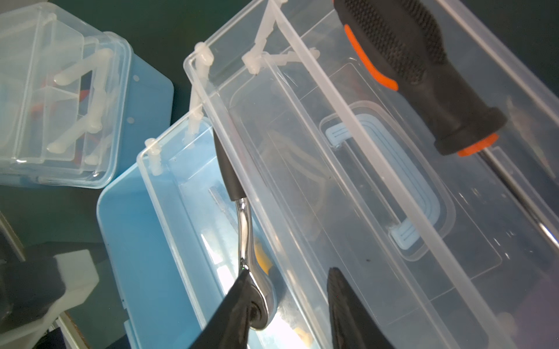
Query: The black-orange screwdriver at pixel 417,70 sits on which side of the fingers, left or right?
[A] left
[B] right
Result: [B] right
Query: How much approach distance remains between the fingertips and the black-orange screwdriver at pixel 417,70?
[A] 1.4 cm
[B] 3.1 cm
Result: [B] 3.1 cm
